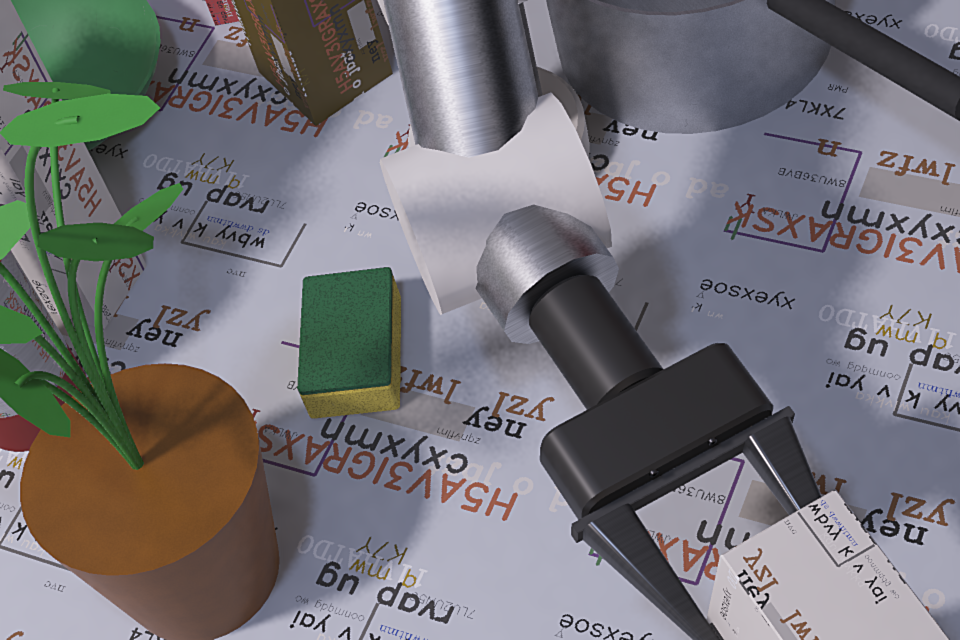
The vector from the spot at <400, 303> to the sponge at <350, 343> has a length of 6 cm.
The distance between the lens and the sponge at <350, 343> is 116 cm.
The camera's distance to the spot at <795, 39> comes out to 121 cm.
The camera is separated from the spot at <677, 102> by 123 cm.
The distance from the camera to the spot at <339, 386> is 114 cm.
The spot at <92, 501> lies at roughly 101 cm from the camera.
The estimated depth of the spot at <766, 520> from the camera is 107 cm.
